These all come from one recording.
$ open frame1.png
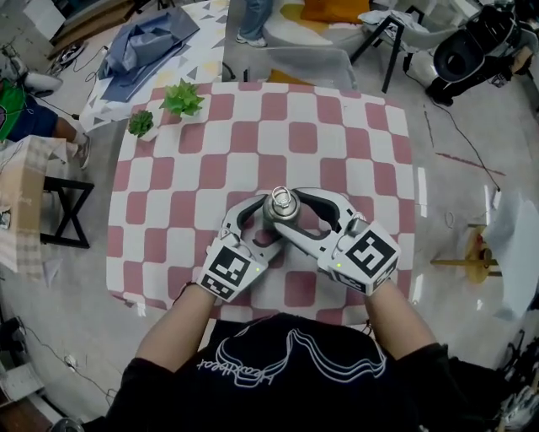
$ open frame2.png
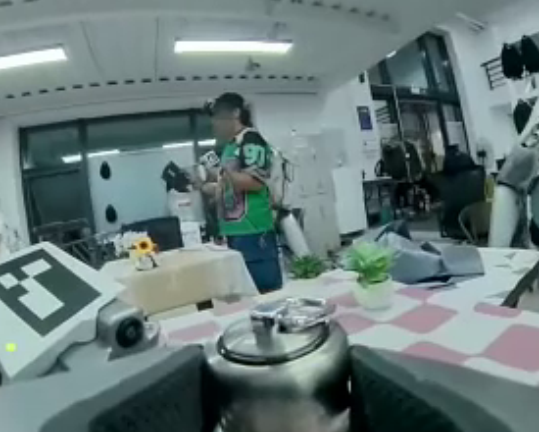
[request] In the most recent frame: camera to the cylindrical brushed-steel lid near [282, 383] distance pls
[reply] 0.08 m.
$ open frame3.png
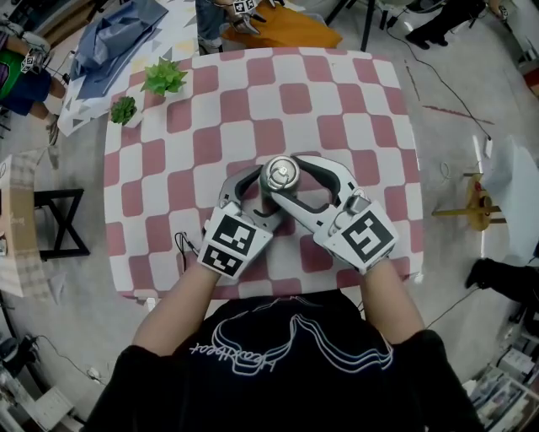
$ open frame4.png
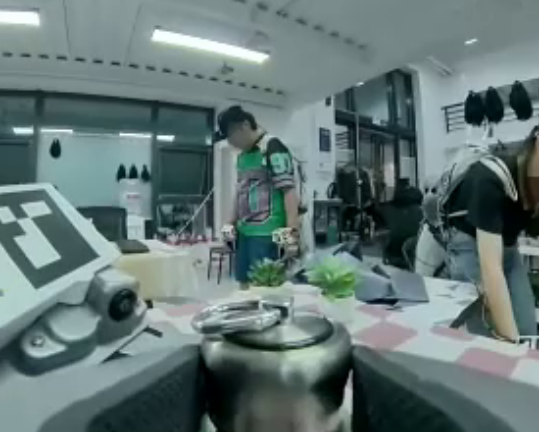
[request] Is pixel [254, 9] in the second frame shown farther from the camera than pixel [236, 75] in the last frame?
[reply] No.
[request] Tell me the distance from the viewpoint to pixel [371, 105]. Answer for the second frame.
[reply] 4.94 m.
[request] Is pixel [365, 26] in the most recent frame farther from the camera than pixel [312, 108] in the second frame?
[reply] No.
